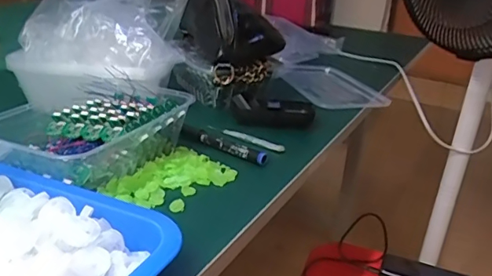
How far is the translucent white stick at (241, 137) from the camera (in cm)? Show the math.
Edge pixels: (207, 126), (285, 150)
Physical span ≈ 10.2 cm
Span in the image = √((285 − 207)² + (150 − 126)²) = 82 px
Focal length ≈ 480 px
Depth = focal length × physical span / span in the image = 480 × 10.2 / 82 = 59.7 cm
